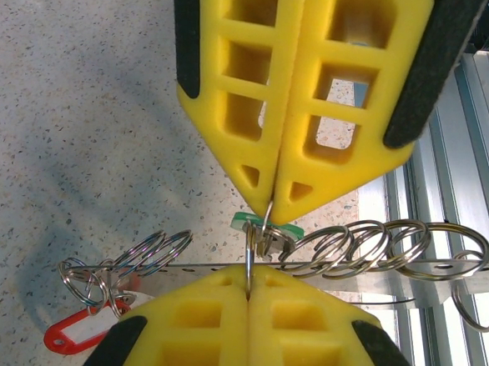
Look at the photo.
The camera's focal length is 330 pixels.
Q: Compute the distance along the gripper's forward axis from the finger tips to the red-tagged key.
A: 43 millimetres
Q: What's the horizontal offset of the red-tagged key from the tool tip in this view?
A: 89 millimetres to the left
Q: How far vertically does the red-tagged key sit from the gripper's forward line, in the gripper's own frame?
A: 84 millimetres down
